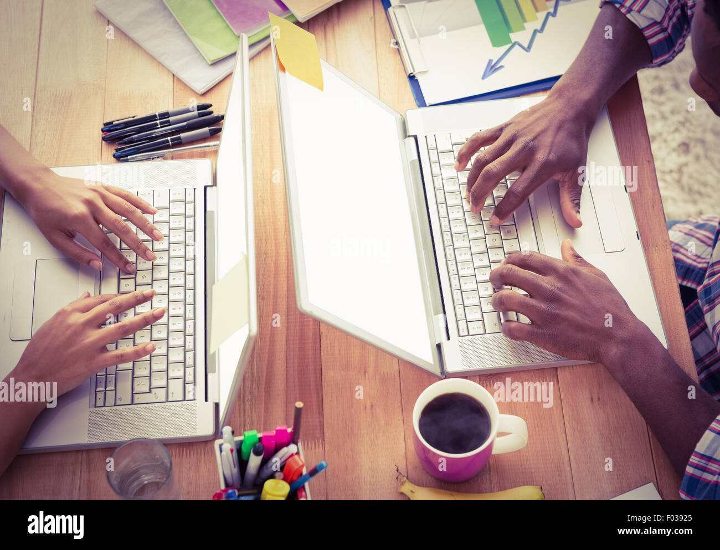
Between the pink coffee mug @ [476, 456] and the black pen @ [154, 125], which is nearer the lens?
Answer:
pink coffee mug
What depth does the camera see the laptop keyboard @ [168, 296] at in inches? Number only.
Answer:
34.3
Along the viewing direction, how far away is the spot at [96, 85] in inches? Number only.
Answer:
39.9
Tell me the distance between the black pen @ [154, 125] and the laptop keyboard @ [168, 296]. [inches] Number only.
Answer:
9.8
Camera-to-silver laptop @ [428, 230] range in inches? Number only.
Answer:
35.9
Report the depth value at the spot at [281, 338]. [inches] Number only.
Answer:
34.8
Compute the norm of the vector from the silver laptop @ [428, 230] to the pink coffee mug @ [476, 456]. [inches] Number only.
Answer:
11.4
